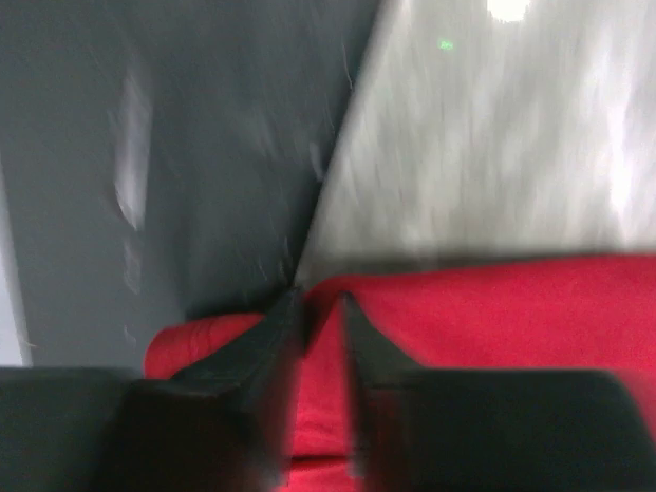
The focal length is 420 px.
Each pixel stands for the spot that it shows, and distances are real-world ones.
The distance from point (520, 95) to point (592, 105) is 0.9 inches.
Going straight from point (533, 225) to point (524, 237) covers 0.2 inches.
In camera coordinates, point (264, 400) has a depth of 2.7 inches.
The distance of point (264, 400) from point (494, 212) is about 4.5 inches.
